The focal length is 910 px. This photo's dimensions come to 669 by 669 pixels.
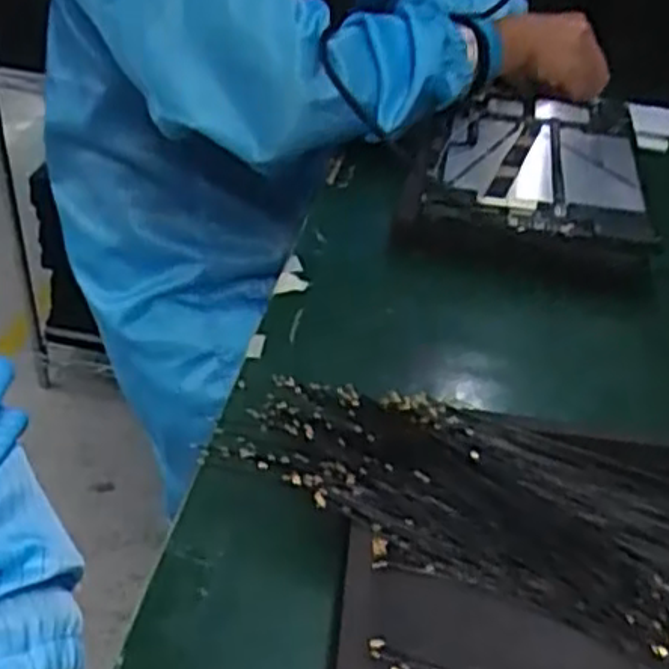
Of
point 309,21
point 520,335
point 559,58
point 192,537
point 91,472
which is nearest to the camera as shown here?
point 192,537

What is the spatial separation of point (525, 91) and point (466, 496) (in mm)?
480

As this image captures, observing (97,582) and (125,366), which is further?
(97,582)

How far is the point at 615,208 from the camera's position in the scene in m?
0.600

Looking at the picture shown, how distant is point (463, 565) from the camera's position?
0.357 meters

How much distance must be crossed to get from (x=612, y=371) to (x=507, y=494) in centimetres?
15.3

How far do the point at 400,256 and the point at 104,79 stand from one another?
1.127ft

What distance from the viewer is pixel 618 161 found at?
66.0 centimetres

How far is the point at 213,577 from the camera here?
1.181ft

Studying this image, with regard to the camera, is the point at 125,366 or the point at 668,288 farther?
the point at 125,366

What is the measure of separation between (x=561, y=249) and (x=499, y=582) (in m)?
0.266

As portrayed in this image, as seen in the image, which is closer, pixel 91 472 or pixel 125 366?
pixel 125 366

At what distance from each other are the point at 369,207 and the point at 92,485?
938 mm

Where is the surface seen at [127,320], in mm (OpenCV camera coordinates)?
(-186, -13, 827)

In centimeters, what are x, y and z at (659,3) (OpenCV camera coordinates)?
(29.6, -30.2, 84.3)

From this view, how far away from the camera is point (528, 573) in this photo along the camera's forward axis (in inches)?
13.85

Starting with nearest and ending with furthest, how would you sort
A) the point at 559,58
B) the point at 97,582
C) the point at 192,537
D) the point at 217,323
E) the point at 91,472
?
the point at 192,537 → the point at 559,58 → the point at 217,323 → the point at 97,582 → the point at 91,472

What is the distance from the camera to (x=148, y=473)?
1.370 m

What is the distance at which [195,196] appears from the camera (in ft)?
2.698

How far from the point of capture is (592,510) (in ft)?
1.242

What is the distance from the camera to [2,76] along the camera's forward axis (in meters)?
1.401

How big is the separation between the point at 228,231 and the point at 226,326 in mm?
87

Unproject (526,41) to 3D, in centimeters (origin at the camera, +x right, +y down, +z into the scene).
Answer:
(15.8, -24.1, 75.9)
